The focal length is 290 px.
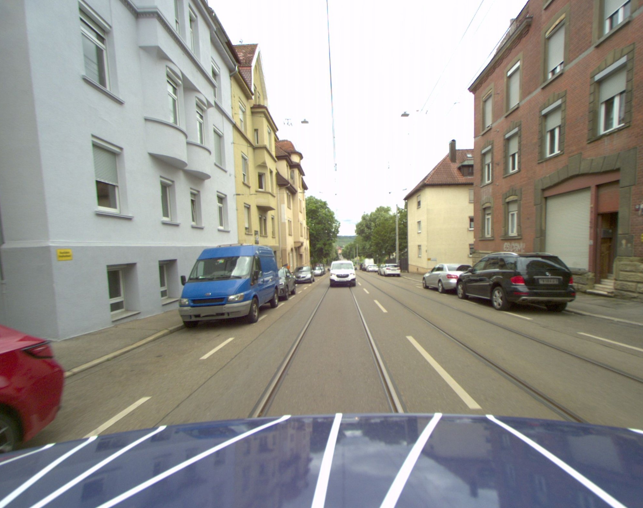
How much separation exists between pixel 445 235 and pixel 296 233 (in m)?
18.7

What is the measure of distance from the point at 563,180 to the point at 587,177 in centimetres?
102

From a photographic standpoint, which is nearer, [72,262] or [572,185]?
[72,262]

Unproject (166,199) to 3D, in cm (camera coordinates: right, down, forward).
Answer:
(-563, -196, 1123)

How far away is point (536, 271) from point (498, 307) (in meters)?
1.47

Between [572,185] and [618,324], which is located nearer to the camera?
[618,324]

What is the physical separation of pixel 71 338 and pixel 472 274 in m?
11.8

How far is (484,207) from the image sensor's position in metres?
17.7

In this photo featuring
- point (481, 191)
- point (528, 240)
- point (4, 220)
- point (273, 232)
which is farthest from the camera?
point (273, 232)

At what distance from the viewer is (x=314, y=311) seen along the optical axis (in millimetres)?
10518

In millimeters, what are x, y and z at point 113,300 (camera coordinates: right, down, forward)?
(-6024, 1388, 8906)

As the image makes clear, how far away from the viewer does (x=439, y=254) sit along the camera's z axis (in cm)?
2962

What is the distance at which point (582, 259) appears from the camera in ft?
34.3

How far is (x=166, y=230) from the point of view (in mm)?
10666

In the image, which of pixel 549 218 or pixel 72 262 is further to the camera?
pixel 549 218

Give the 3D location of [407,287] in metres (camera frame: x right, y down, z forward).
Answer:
(5.51, 2.16, 18.32)

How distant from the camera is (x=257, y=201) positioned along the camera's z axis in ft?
72.3

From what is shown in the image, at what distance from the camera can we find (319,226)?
6120 cm

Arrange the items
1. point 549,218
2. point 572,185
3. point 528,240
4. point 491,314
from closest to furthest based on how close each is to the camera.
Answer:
point 491,314, point 572,185, point 549,218, point 528,240

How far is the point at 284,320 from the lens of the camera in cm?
900

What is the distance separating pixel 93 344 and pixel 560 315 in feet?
39.9

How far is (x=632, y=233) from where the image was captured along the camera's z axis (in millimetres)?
8351

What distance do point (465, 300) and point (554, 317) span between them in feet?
10.5
